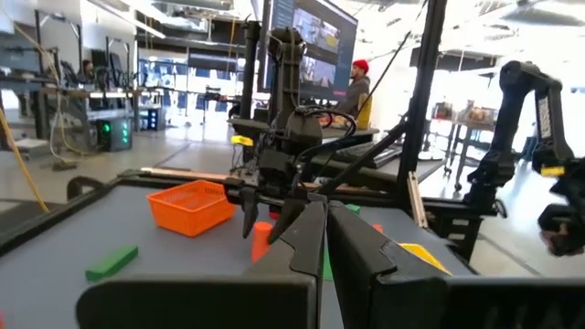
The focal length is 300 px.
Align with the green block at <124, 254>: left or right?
left

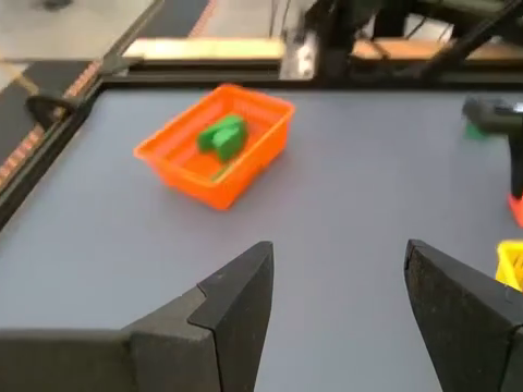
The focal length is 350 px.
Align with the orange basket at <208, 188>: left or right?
left

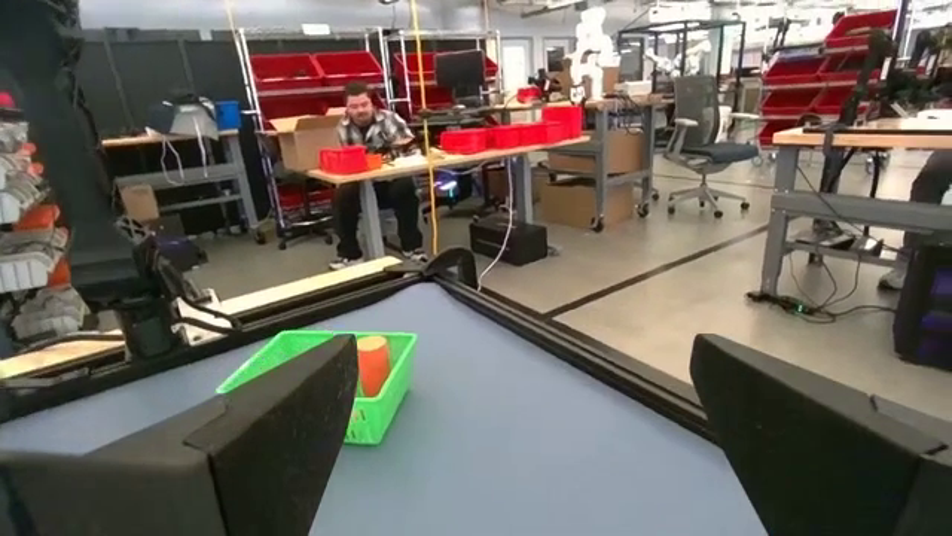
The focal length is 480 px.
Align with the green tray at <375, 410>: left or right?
left

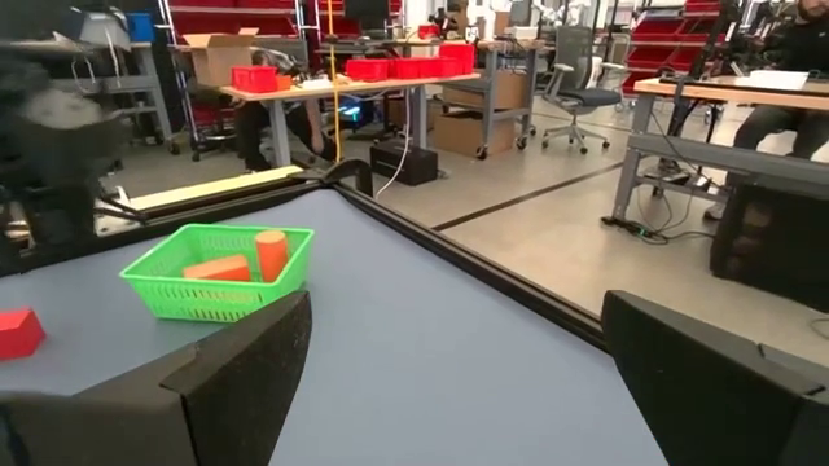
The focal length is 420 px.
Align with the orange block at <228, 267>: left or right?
left

